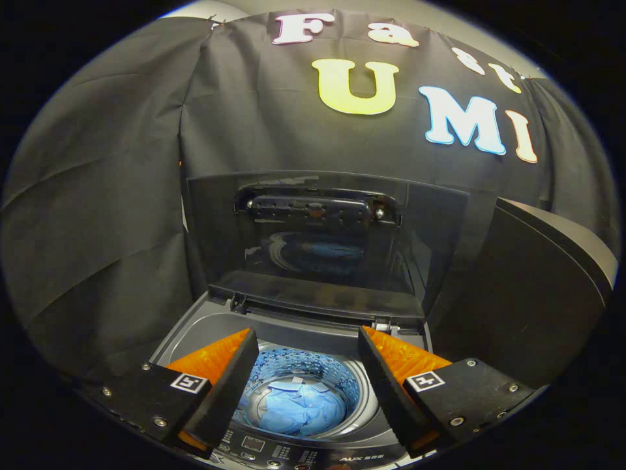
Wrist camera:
<question>So which is further, the spot at (403, 143) or the spot at (210, 369)? Tell me briefly.</question>
<answer>That would be the spot at (403, 143).</answer>
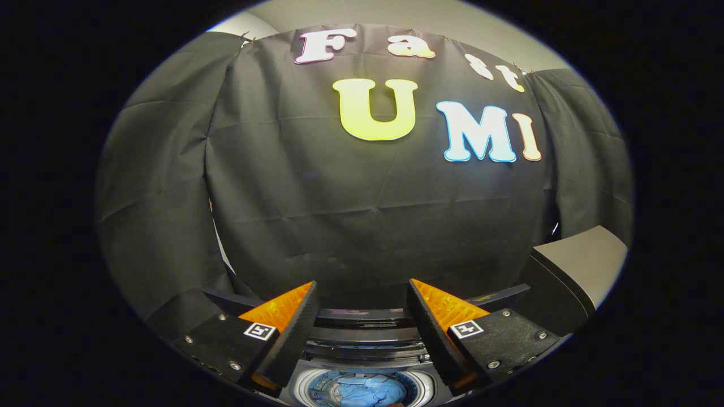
<question>So which is further, the spot at (353, 232) or the spot at (283, 160)? Tell me briefly.</question>
<answer>That would be the spot at (353, 232).</answer>
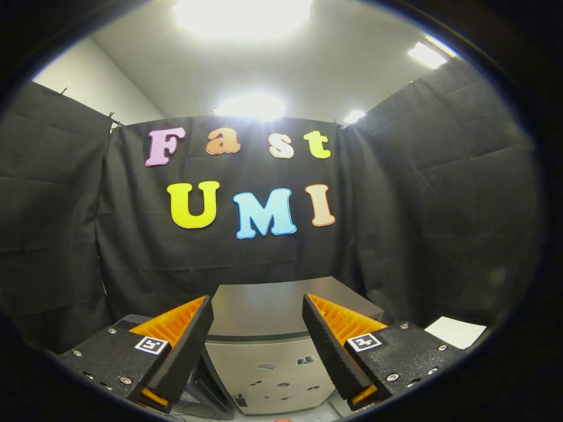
<question>So which is further, the washing machine at (267, 351) or the spot at (333, 98)? Tell me briefly.</question>
<answer>That would be the spot at (333, 98).</answer>
